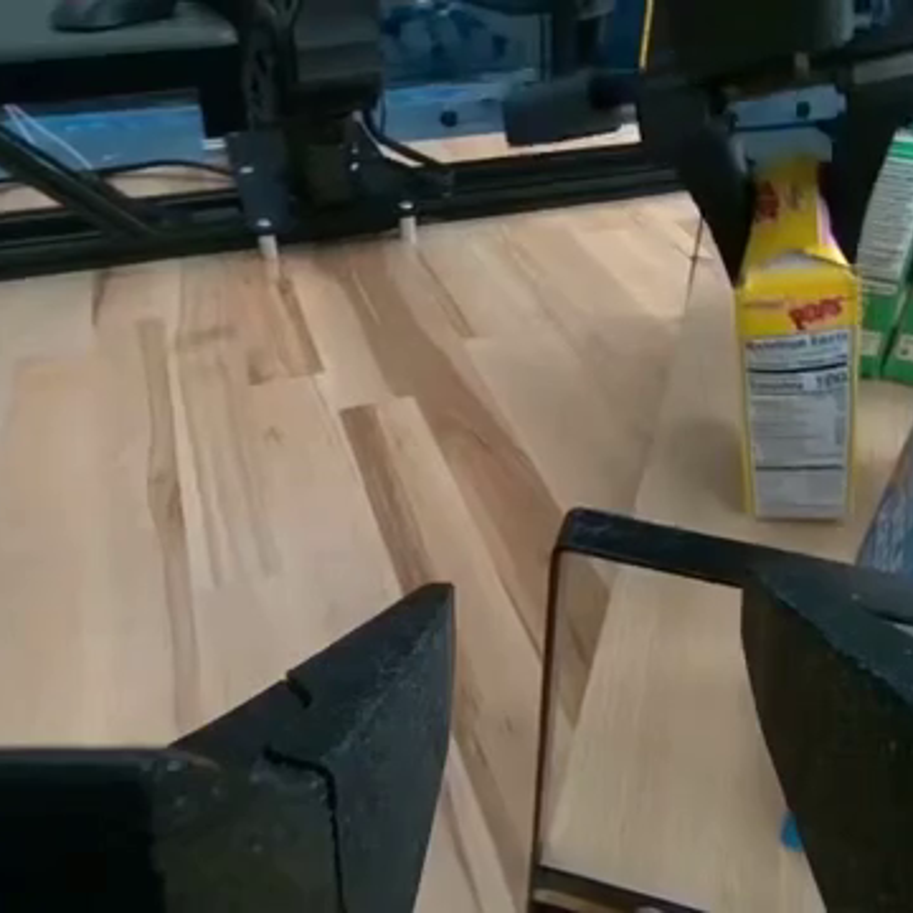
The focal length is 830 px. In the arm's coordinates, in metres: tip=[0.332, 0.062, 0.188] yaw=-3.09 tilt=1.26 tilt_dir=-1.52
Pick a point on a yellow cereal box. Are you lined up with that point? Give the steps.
Yellow cereal box: pixel (797, 358)
Where the gripper would land if it went straight down: below the picture
Offset right in the picture ~ 0.087 m
Offset up in the picture ~ 0.182 m
Picture right, in the arm's axes = (cos(yaw), sin(yaw)) = (cos(-3.09), sin(-3.09)) = (-0.999, -0.052)
Picture up, in the arm's axes = (-sin(yaw), cos(yaw)) = (0.052, -0.999)
Move = offset right * picture right + offset up * picture up = 0.087 * (-0.999, -0.052) + 0.182 * (0.052, -0.999) = (-0.077, -0.186) m
Goal = tip + move = (0.332, 0.062) + (-0.077, -0.186) = (0.255, -0.124) m
Length of the move = sqrt((-0.077)**2 + (-0.186)**2) = 0.201 m
Lined up (within 0.02 m)? 0.201 >= 0.02, so no
